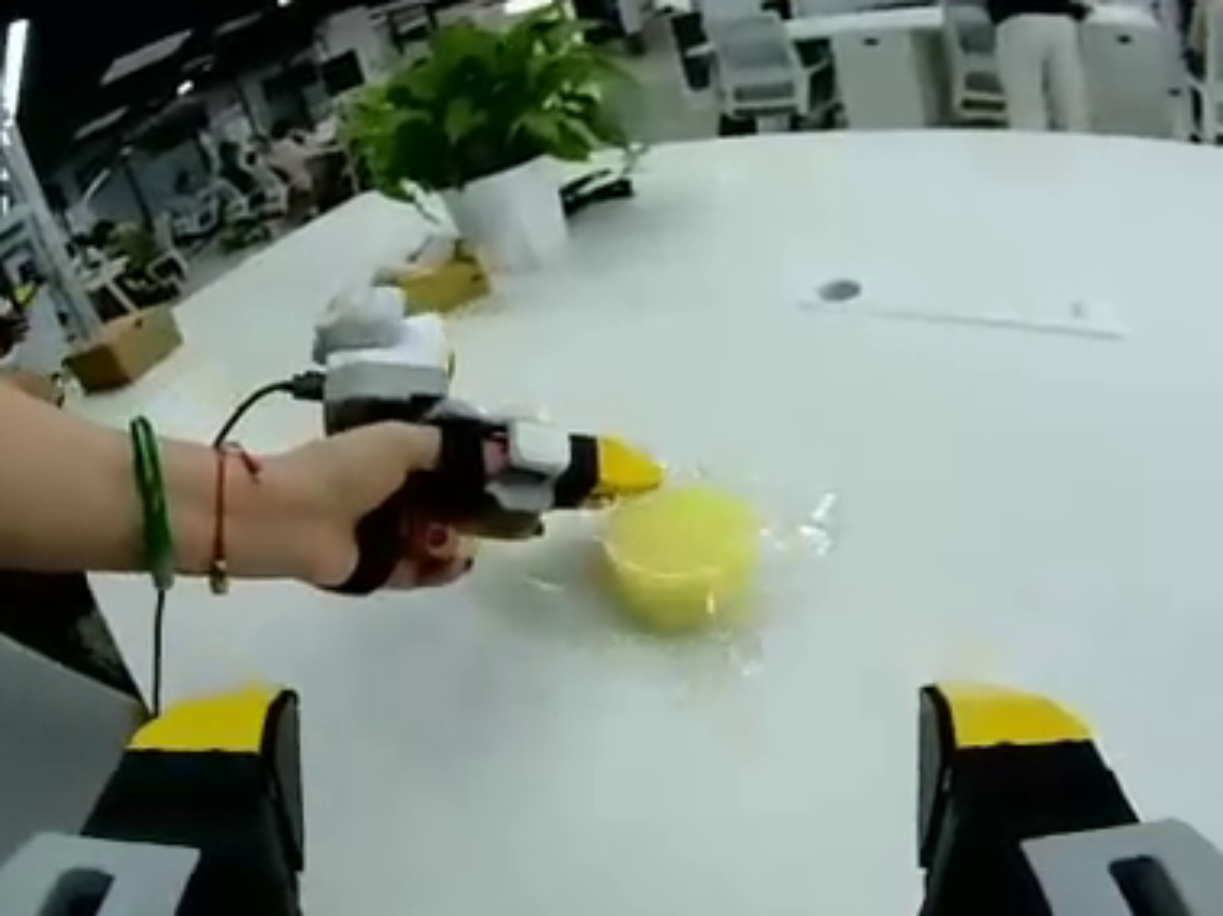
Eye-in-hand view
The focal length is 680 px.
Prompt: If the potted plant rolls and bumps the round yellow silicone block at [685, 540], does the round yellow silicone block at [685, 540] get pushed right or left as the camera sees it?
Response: right

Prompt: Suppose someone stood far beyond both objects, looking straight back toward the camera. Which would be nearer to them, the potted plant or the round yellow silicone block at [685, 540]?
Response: the potted plant

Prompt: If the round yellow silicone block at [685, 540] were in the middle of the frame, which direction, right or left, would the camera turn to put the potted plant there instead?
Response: left

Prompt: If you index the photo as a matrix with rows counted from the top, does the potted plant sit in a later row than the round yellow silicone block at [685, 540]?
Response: no

